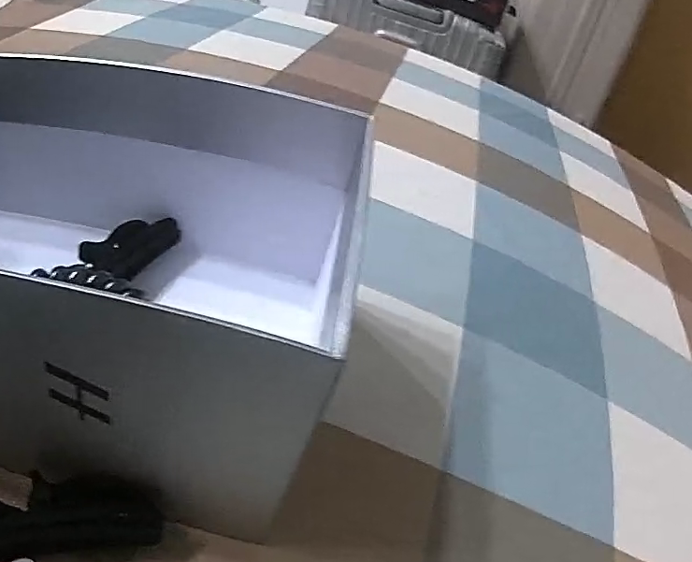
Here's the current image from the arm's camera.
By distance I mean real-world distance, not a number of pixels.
point-to-point distance the point at <95, 284>–the point at <43, 511>: 62 millimetres
the point at <116, 509> z-depth: 106 millimetres
the point at <5, 540> camera range: 94 millimetres
depth of the point at <43, 511>: 101 millimetres
the point at <630, 369> to the point at <5, 540> straight line: 234 millimetres
which nearer the point at <81, 127> or the point at <95, 284>: the point at <95, 284>
the point at <278, 123>/the point at <630, 369> farther from lens: the point at <630, 369>
Euclidean distance the point at <116, 509> to the point at <81, 127>: 117 millimetres
